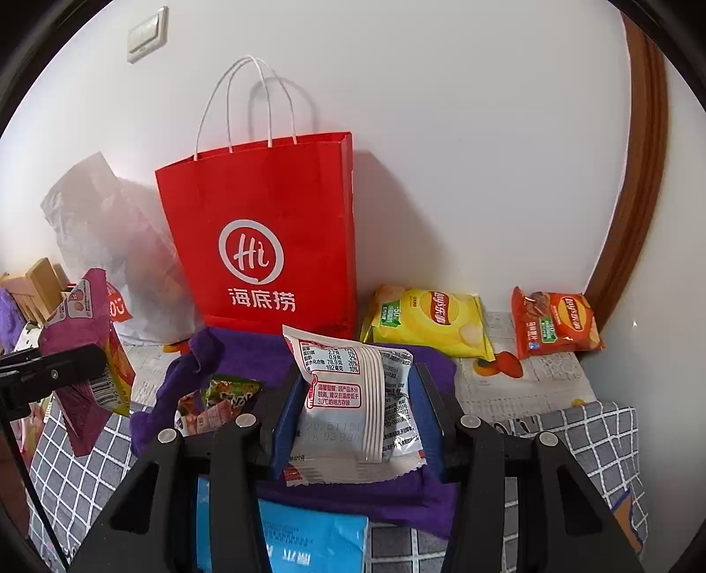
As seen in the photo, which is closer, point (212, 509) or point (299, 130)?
point (212, 509)

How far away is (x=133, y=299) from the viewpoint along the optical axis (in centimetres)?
28.7

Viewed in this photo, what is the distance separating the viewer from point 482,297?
1.411ft

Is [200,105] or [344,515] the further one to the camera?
[200,105]

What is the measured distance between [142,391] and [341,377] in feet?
1.238

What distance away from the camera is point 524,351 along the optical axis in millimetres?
349

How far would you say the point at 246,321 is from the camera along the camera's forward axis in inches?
13.81

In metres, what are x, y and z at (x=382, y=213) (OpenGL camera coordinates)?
(0.033, 0.119, -0.360)

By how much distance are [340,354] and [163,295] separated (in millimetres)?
350

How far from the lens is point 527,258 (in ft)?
1.245

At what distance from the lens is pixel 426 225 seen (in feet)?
1.196

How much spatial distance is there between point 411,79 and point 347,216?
0.643ft

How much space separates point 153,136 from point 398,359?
0.466 metres

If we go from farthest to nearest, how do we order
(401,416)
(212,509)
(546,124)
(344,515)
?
(546,124), (344,515), (401,416), (212,509)

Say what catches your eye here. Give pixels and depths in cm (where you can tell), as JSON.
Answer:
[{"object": "orange chip bag", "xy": [552, 326], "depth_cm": 34.7}, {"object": "checked cloth", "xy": [88, 476]}, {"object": "blue packet", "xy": [309, 542]}, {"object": "yellow chip bag", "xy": [428, 322], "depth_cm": 35.9}]

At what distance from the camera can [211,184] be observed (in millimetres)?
234

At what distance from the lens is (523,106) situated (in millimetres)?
240

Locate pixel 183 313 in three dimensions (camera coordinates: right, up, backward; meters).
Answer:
(-0.270, -0.020, -0.357)
